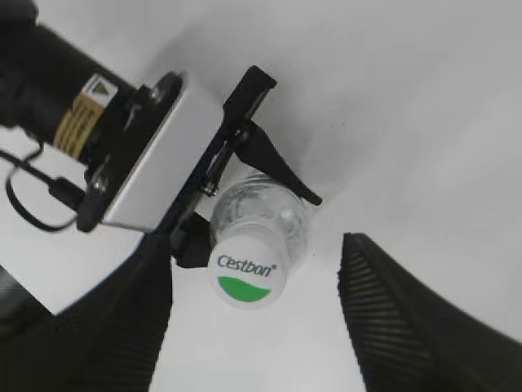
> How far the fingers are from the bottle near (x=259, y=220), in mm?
Roughly 51 mm.
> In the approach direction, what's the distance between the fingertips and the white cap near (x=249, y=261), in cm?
Roughly 2.8 cm.
